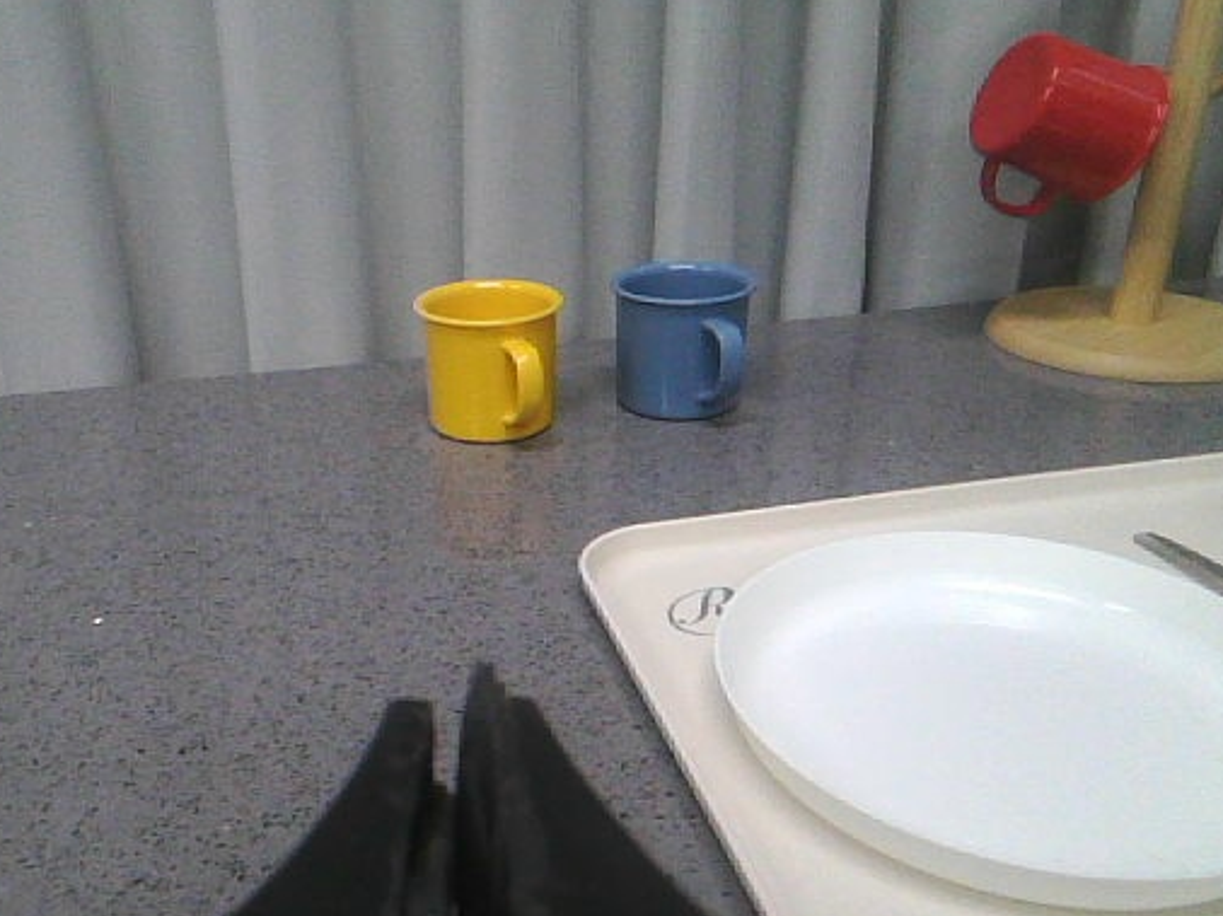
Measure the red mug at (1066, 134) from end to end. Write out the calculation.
Actual size ~ 9.4 cm
Edge pixels: (974, 105), (1144, 160)
Size in pixels = sqrt((1144 - 974)**2 + (160 - 105)**2) = 179 px
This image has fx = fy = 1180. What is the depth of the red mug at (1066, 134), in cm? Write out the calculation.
Depth = focal length * actual size / size in pixels = 1180 * 9.4 / 179 = 62.0 cm
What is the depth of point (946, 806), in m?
0.347
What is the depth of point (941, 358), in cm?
70.0
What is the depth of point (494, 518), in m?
0.536
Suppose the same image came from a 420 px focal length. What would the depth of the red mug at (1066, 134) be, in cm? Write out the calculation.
Depth = focal length * actual size / size in pixels = 420 * 9.4 / 179 = 22.1 cm
